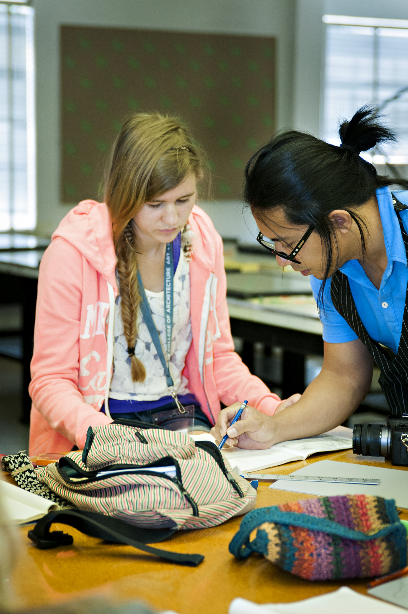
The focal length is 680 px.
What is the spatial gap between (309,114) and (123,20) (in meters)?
1.98

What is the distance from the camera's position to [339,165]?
123 cm

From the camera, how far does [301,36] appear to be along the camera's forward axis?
649 cm

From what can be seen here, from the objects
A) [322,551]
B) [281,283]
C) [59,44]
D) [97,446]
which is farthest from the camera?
[59,44]

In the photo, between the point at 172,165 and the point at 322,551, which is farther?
the point at 172,165

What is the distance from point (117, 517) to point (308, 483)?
1.14 feet

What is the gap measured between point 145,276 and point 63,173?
14.3 feet

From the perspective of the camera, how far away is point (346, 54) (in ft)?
21.8

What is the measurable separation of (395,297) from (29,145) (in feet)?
16.4

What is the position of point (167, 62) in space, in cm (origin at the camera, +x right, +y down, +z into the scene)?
(-33, -220, 608)

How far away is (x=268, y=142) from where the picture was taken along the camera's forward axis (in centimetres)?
126

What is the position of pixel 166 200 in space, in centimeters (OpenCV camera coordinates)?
(-9, -24, 155)

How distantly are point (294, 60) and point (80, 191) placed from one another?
2495 mm

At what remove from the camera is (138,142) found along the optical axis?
155 cm

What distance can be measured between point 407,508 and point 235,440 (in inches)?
15.8

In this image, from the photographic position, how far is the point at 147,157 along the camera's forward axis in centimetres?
153

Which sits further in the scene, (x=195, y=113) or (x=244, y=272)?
(x=195, y=113)

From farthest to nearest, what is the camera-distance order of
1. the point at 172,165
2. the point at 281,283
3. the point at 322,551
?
the point at 281,283, the point at 172,165, the point at 322,551

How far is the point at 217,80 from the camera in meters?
6.28

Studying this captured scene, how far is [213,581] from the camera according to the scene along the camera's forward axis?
0.77 meters

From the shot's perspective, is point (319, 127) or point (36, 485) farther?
point (319, 127)

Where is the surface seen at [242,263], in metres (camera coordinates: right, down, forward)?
(0.21, -0.24, 3.72)

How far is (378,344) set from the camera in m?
1.39
